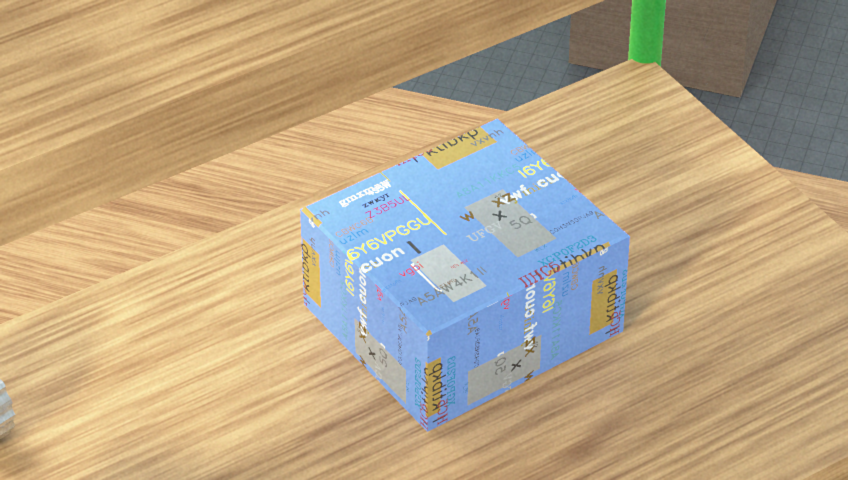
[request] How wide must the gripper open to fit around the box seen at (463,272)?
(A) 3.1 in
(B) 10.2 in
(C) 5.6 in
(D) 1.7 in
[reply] A
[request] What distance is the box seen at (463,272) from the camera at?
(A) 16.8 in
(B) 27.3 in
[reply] B
